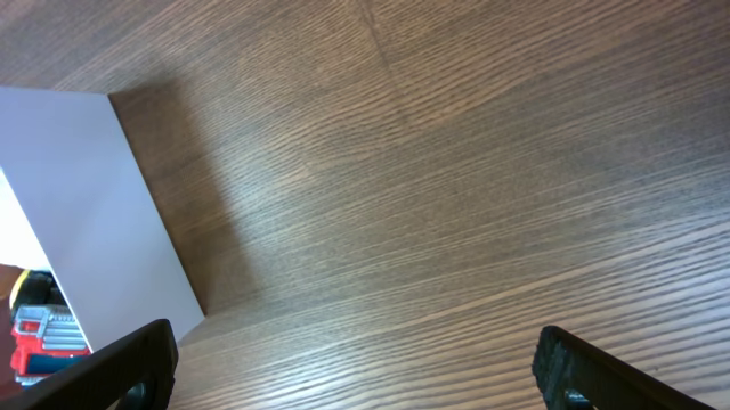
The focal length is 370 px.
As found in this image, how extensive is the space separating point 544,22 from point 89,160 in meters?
0.292

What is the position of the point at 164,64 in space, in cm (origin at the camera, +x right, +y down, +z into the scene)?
(-14.0, -9.9, 26.1)

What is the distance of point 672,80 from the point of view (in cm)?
20.3

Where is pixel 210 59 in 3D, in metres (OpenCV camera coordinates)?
(-0.104, -0.099, 0.253)

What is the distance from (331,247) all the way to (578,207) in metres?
0.163

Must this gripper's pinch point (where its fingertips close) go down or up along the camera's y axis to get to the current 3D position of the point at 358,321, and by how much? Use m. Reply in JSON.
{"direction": "down", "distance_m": 0.053}

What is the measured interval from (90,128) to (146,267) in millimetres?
101

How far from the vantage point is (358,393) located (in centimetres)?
28.7

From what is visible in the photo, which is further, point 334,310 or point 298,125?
point 334,310

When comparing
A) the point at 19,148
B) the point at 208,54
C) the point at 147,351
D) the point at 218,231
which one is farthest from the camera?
the point at 218,231

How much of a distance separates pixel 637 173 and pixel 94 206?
1.083 feet

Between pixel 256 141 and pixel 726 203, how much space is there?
29.0cm

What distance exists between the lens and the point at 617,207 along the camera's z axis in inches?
8.74

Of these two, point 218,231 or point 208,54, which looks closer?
point 208,54

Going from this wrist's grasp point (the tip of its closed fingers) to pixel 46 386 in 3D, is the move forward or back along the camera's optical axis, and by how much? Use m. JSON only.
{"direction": "back", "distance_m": 0.035}

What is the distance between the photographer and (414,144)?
23.8cm

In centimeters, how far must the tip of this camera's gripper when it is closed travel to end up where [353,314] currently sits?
18.5

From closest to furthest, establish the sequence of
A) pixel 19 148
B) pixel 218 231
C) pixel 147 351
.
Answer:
pixel 147 351, pixel 19 148, pixel 218 231

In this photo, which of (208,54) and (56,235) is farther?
(208,54)

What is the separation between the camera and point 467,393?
10.55 inches

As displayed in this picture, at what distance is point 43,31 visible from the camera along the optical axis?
27.5 centimetres

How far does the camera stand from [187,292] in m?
0.286

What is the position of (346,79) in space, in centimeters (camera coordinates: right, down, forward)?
(-1.0, -8.0, 23.8)

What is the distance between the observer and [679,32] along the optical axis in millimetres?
198

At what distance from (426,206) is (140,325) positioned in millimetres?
197

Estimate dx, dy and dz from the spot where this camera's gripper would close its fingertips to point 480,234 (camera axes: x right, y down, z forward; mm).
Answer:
(78, -15, 147)

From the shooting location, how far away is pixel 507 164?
0.230 meters
